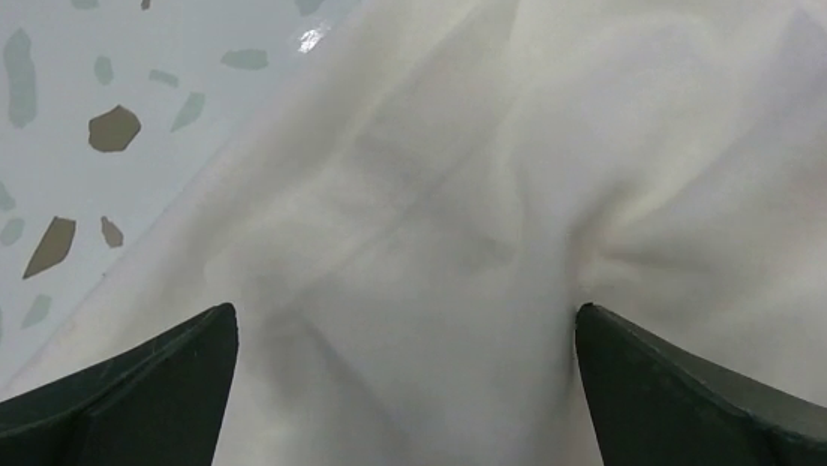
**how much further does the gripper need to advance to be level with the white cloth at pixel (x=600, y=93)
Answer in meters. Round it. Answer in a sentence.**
The along-axis distance from the fingertips to the white cloth at pixel (x=600, y=93) works out to 0.05 metres.

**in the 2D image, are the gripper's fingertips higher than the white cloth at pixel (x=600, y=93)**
No.

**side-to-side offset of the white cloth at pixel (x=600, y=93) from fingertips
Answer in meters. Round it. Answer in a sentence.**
In the left-right direction, the white cloth at pixel (x=600, y=93) is displaced from the claw by 0.05 metres right.

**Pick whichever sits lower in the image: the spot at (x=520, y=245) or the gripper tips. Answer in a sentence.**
The gripper tips are lower in the image.

